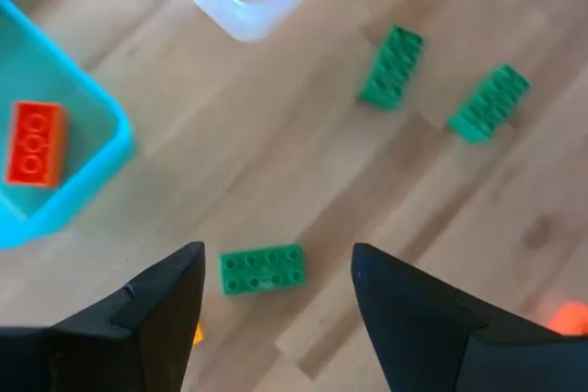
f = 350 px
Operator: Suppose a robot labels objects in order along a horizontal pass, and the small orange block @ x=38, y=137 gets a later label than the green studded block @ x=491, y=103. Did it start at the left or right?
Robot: Right
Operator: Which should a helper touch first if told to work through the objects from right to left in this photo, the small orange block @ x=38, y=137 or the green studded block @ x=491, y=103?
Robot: The green studded block
